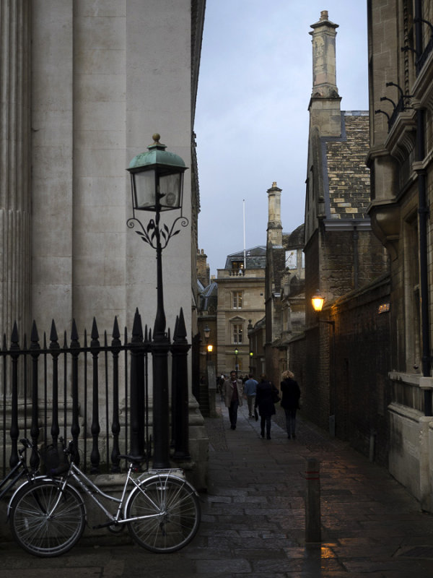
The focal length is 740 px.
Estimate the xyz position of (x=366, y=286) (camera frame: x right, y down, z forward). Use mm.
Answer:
(3100, -52, 15383)

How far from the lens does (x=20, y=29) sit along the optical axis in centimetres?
927

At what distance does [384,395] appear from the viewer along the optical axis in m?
13.5

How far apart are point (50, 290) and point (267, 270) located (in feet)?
151

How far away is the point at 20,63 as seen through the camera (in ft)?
30.3

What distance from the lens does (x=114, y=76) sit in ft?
32.6

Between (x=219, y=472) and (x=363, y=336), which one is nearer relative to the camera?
(x=219, y=472)

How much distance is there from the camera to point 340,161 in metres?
25.8

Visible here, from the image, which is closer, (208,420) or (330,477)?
(330,477)

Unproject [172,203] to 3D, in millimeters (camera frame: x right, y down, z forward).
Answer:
(-467, -899, 7812)

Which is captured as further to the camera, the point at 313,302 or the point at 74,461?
the point at 313,302

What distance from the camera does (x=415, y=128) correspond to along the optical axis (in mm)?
10719

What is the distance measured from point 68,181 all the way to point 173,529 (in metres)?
4.78

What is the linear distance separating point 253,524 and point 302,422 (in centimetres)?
1703

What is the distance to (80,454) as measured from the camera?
364 inches

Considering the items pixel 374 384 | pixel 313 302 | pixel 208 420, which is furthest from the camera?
pixel 208 420

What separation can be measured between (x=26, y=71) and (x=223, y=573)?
254 inches

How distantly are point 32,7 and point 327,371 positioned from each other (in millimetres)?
14632

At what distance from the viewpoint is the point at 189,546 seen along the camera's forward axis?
725cm

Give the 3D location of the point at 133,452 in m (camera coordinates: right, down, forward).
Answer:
(-0.82, 1.61, 7.32)

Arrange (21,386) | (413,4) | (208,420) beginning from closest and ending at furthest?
(21,386) → (413,4) → (208,420)

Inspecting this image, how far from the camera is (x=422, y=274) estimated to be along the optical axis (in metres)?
10.2

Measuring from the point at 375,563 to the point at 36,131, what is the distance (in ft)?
21.5
